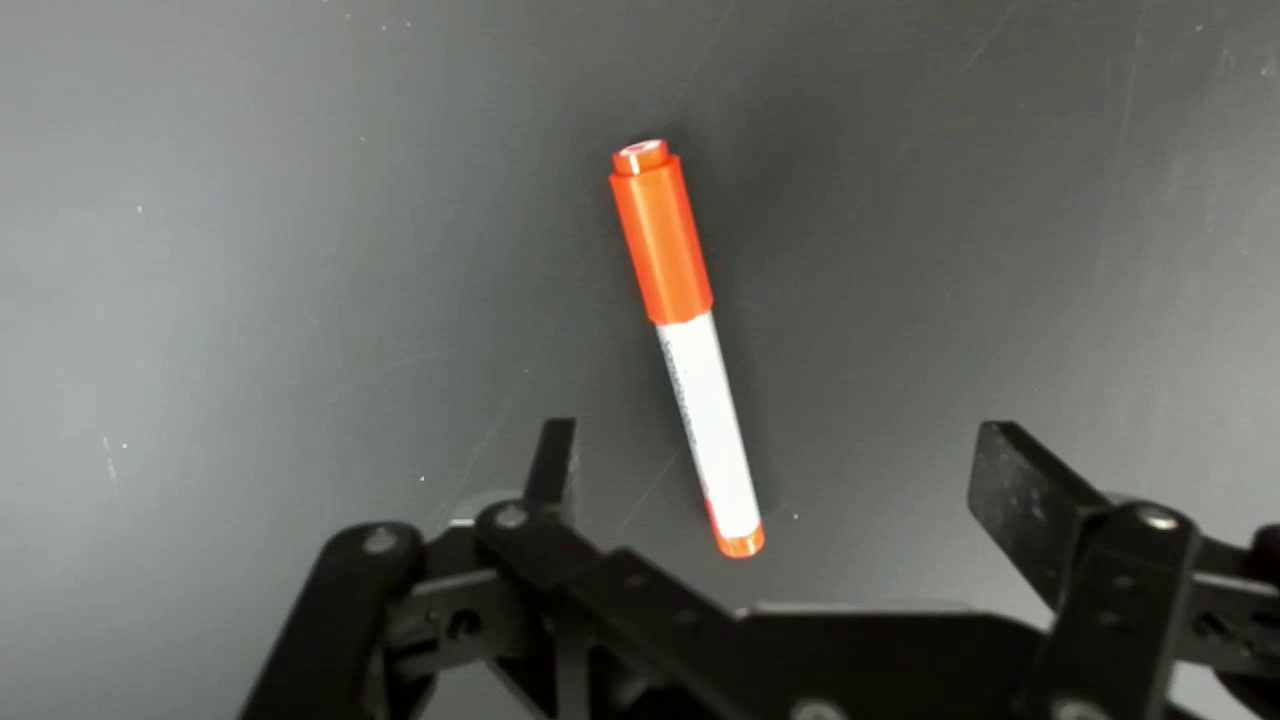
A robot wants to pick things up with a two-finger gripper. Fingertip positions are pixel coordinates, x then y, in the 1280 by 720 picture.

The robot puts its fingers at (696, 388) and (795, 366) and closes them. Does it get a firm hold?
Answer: No

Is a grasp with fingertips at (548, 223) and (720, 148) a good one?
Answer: No

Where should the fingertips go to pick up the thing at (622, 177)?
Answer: [[634, 381], [753, 346]]

